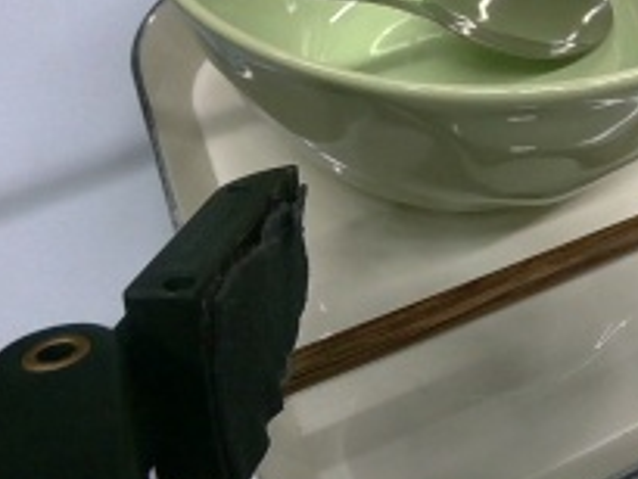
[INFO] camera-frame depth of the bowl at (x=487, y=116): 8 cm
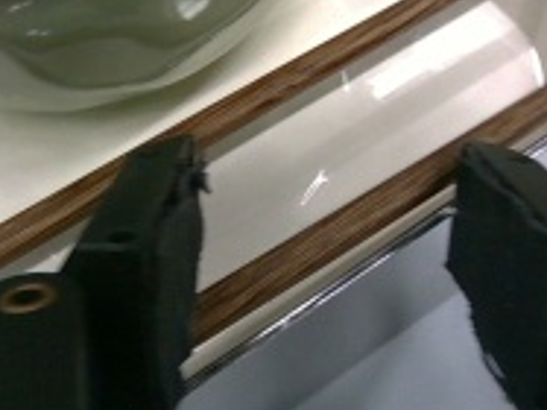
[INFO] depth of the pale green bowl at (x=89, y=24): 8 cm
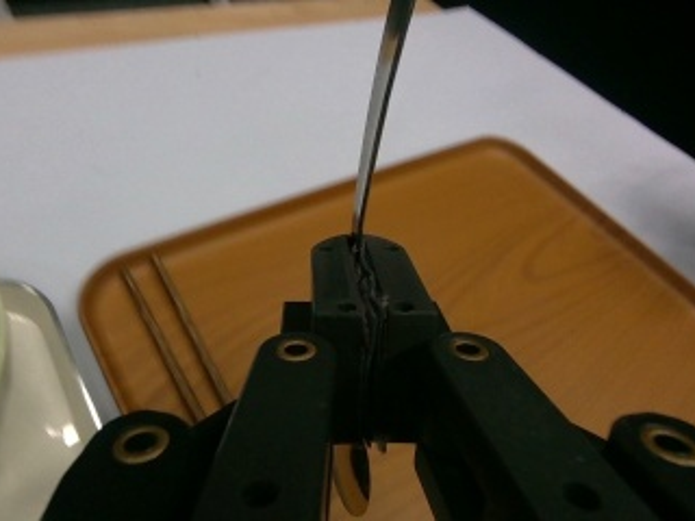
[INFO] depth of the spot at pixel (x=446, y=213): 36 cm
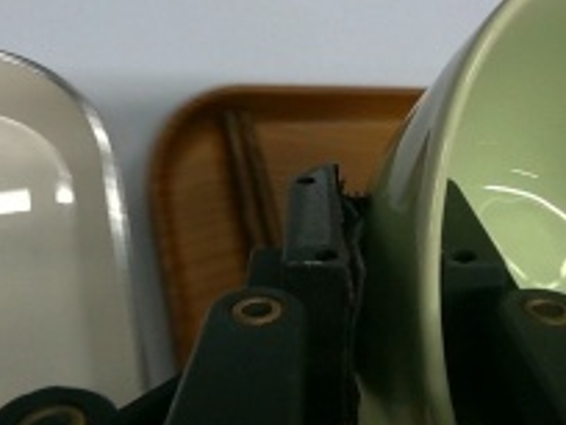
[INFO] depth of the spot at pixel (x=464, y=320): 7 cm
